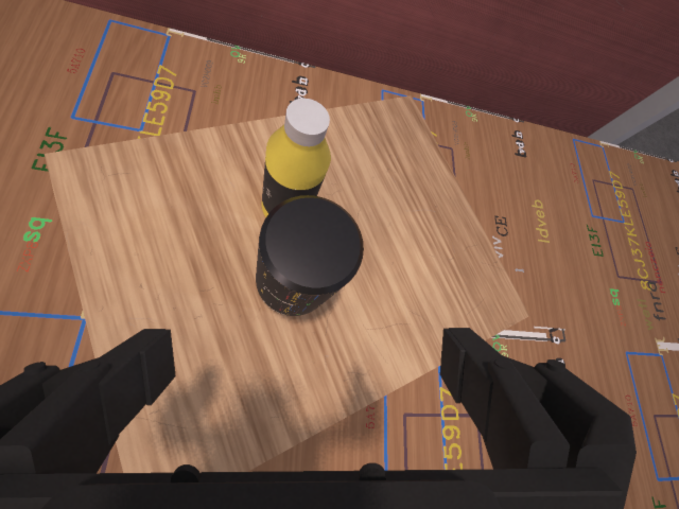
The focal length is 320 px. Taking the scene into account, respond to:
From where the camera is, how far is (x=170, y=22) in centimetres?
59.6

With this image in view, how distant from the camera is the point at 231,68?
0.382 metres

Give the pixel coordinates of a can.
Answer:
(306, 253)

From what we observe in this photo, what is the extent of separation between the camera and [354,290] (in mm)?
335

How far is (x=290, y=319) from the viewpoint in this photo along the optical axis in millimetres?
308

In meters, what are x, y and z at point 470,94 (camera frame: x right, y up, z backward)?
(0.296, 0.361, -0.725)

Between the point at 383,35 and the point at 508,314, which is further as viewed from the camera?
the point at 383,35

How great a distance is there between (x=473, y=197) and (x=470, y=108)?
150mm

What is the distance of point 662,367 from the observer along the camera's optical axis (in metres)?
0.412

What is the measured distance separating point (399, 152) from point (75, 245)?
0.354 meters

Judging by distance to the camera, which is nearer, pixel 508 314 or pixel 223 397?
pixel 223 397

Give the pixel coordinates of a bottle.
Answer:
(296, 155)

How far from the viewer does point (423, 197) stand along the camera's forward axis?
396mm

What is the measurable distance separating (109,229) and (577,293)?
0.534 metres

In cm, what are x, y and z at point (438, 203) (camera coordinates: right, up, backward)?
(12.3, 6.4, -40.0)

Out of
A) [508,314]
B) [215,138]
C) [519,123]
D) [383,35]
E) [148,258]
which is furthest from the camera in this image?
[383,35]

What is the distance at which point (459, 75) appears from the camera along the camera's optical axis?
2.229 feet

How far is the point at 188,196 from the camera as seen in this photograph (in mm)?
319

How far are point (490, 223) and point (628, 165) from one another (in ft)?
1.057
